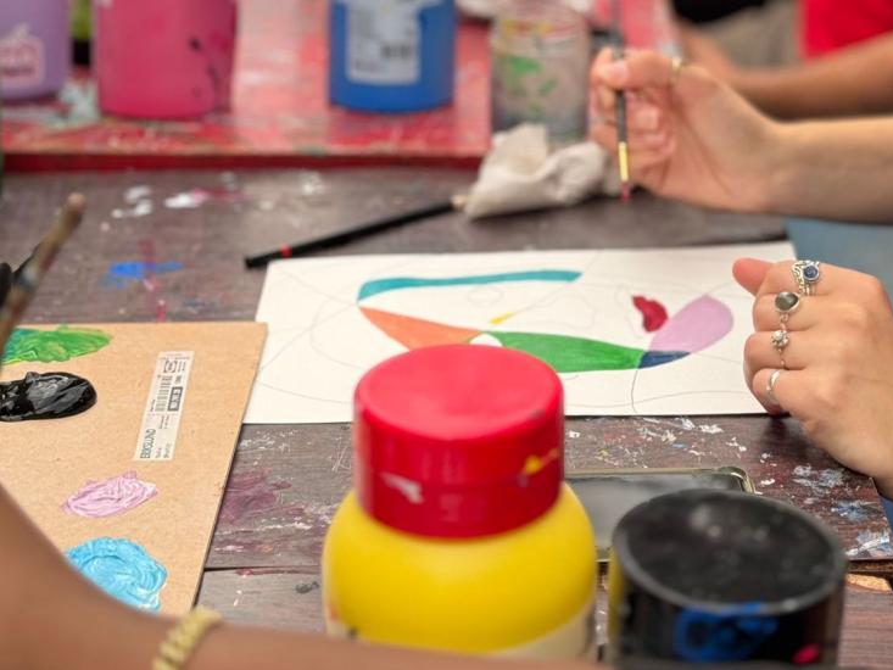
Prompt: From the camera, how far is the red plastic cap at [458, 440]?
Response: 764 mm

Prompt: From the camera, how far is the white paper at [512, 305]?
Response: 1168 mm

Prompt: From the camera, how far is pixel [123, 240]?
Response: 1248 mm

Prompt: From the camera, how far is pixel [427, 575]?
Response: 776 mm

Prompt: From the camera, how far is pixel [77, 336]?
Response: 1091 mm

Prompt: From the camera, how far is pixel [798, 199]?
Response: 1314 mm

